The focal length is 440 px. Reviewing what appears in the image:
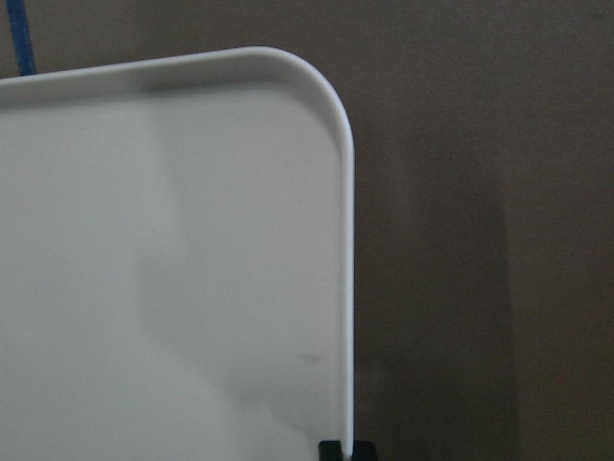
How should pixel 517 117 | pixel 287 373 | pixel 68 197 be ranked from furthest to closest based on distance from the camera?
pixel 68 197 > pixel 287 373 > pixel 517 117

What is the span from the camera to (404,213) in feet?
0.567

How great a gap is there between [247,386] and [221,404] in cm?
1.5

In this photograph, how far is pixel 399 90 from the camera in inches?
6.53

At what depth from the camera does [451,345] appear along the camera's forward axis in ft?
0.583

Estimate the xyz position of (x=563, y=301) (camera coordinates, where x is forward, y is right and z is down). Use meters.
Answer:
(0.164, 0.094, 0.027)

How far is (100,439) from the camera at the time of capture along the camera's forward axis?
0.660ft

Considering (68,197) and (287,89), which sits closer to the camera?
(287,89)

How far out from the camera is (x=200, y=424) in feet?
0.615

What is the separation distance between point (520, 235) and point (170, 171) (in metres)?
0.140

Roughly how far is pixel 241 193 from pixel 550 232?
0.385ft

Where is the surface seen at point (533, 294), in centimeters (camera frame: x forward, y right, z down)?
(16.6, 8.4, 2.4)

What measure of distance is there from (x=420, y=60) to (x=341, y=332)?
106 millimetres

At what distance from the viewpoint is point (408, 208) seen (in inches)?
6.78

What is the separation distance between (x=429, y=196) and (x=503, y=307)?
0.051 m

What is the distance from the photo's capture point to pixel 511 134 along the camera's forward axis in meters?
0.158

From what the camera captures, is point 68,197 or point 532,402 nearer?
point 532,402

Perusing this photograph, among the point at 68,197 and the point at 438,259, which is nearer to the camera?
the point at 438,259

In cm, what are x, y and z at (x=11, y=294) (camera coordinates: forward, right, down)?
(21.1, -14.1, 3.1)

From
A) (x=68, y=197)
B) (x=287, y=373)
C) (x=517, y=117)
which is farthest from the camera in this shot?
(x=68, y=197)

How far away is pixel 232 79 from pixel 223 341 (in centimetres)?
10.7

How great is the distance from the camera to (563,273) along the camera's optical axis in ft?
0.532

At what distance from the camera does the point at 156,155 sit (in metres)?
0.187
